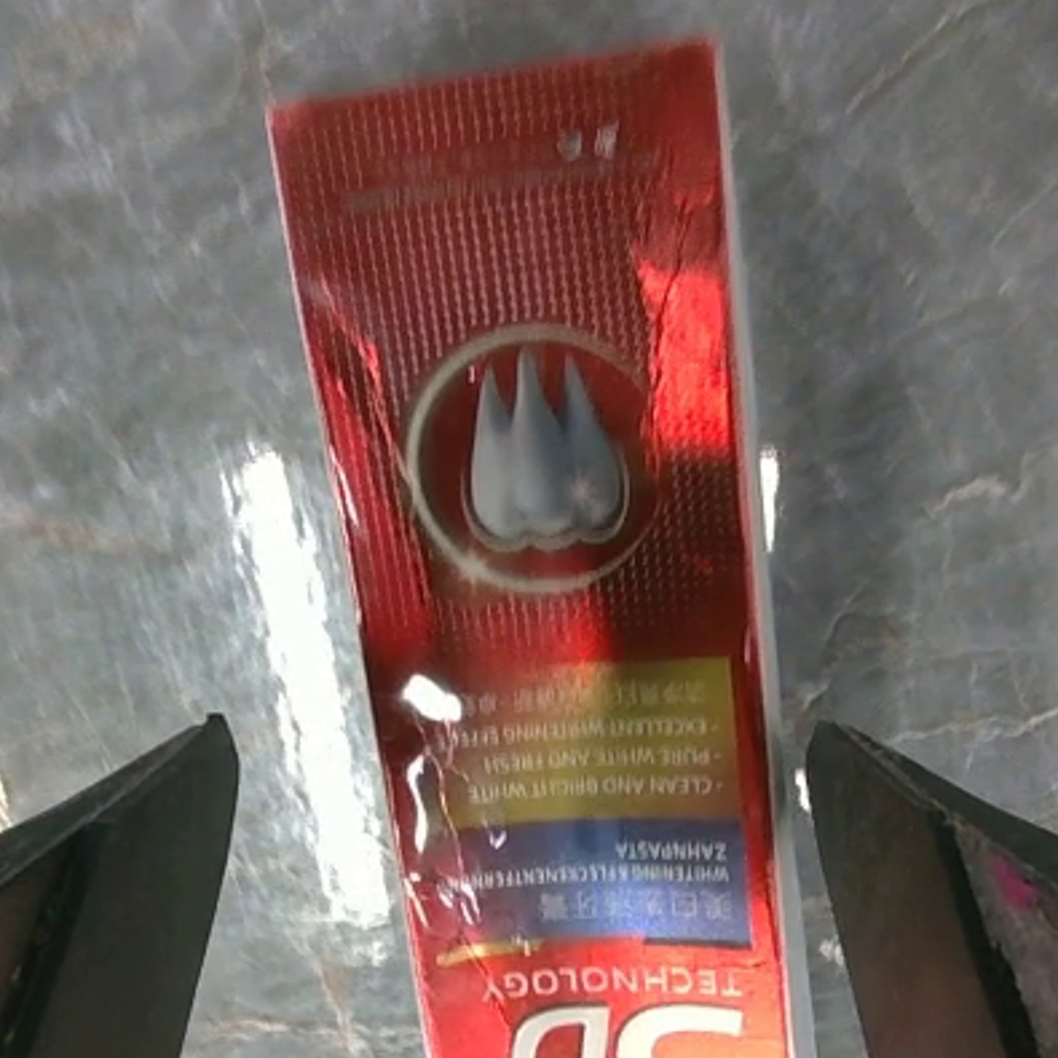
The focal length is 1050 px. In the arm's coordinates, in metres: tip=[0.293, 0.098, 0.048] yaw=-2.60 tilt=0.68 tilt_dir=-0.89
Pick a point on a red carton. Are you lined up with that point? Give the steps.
Red carton: pixel (512, 253)
Where the gripper would land if it went straight down: (520, 751)
Error right in the image ≈ 0.000 m
Error up in the image ≈ 0.066 m
Image right, in the arm's axes = (cos(yaw), sin(yaw)) = (cos(-2.60), sin(-2.60)) = (-0.857, -0.516)
Image up, in the arm's axes = (-sin(yaw), cos(yaw)) = (0.516, -0.857)
Move = error right × image right + error up × image up = 0.000 × (-0.857, -0.516) + 0.066 × (0.516, -0.857) = (0.034, -0.057) m
Goal = tip + move = (0.293, 0.098) + (0.034, -0.057) = (0.327, 0.041) m
Length of the move = √(0.034² + (-0.057)²) = 0.066 m
Lined up (within 0.02 m)? 0.066 ≥ 0.02, so no
